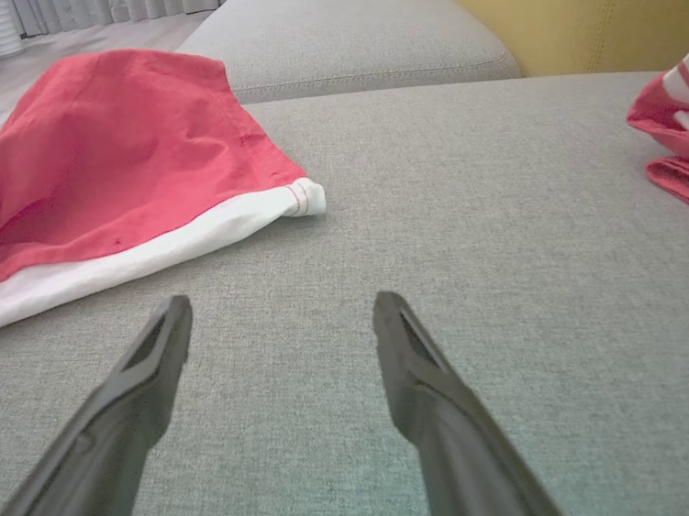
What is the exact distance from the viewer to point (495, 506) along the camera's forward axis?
0.209ft

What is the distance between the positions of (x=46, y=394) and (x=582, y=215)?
0.259m

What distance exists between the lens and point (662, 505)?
14.2 centimetres

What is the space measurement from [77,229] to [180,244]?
2.55 inches

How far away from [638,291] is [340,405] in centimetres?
13.2

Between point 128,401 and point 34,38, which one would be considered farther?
point 34,38

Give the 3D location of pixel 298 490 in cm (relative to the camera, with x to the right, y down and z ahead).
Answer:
(-1.5, 7.6, 14.3)

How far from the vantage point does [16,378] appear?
0.559 feet

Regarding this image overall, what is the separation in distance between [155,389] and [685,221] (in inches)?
10.04

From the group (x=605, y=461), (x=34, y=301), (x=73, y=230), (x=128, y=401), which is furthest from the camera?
(x=73, y=230)

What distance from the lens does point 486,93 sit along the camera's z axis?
39.2cm

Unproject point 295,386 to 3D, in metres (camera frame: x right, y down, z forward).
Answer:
(-0.018, 0.048, 0.168)

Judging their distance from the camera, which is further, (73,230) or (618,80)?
(618,80)

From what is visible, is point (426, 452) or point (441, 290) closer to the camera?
point (426, 452)

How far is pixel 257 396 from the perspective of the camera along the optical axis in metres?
0.165

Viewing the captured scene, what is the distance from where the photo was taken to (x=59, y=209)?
0.753ft

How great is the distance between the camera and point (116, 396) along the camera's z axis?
0.071 meters

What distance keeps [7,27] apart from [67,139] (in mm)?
3592

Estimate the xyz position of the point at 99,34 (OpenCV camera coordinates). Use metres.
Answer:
(-1.780, -1.645, 3.103)

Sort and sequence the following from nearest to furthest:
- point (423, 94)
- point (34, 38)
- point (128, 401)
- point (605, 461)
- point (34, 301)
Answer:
point (128, 401) < point (605, 461) < point (34, 301) < point (423, 94) < point (34, 38)

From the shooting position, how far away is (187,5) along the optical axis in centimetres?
342.1

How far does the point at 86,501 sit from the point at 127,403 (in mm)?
17

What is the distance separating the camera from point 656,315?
192 mm
